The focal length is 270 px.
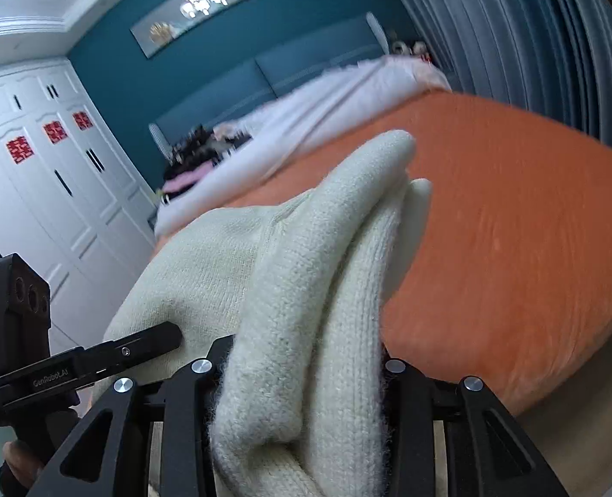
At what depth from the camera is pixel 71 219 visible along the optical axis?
1166 millimetres

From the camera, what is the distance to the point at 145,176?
2046 millimetres

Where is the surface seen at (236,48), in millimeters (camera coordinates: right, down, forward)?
(-510, -1513, 1552)

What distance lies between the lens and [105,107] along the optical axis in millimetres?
1587

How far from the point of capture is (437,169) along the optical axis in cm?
61.6

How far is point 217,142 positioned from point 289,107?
0.44 meters

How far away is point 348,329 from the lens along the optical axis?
7.8 cm

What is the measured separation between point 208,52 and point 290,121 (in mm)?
1196

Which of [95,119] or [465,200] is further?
[95,119]

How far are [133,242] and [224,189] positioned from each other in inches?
44.38

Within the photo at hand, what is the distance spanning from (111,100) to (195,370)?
100.84 inches

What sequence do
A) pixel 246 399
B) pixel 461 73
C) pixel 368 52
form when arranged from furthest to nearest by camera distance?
pixel 368 52, pixel 461 73, pixel 246 399

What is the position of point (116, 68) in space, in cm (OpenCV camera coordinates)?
(-156.3, -151.2, 141.6)

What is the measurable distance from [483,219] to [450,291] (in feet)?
0.60

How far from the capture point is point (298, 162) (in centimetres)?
112.2

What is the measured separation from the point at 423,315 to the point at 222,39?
2190mm

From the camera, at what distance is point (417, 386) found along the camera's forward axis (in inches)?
2.68

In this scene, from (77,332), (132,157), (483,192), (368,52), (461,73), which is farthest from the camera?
(132,157)

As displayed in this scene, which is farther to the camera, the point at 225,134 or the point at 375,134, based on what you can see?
the point at 225,134

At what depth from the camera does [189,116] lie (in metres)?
1.71

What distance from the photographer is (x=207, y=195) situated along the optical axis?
44.00 inches

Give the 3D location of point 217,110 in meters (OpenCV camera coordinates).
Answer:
(-0.647, -1.028, 1.714)

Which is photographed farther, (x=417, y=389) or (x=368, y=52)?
(x=368, y=52)
